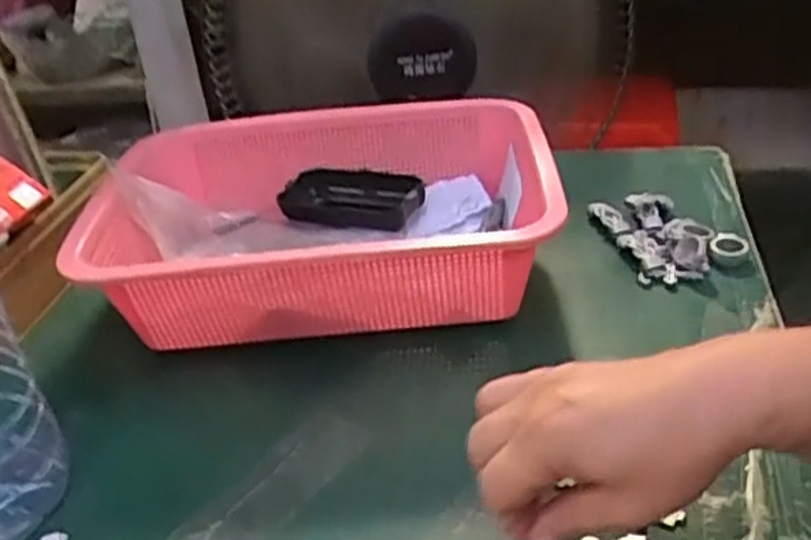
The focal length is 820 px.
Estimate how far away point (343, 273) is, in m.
0.517
